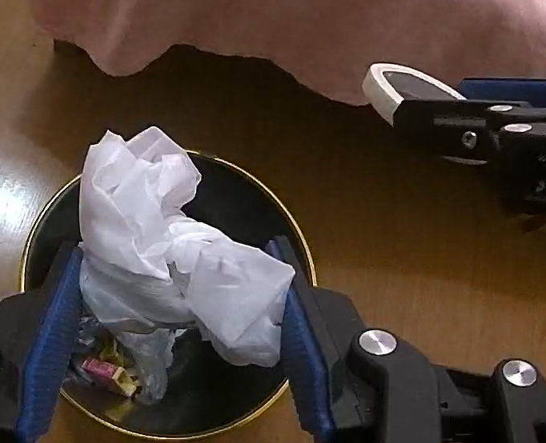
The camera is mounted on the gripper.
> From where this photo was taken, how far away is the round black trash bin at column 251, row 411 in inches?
Depth: 14.9 inches.
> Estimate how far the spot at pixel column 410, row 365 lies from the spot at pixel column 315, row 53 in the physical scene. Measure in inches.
It's about 16.7 inches.
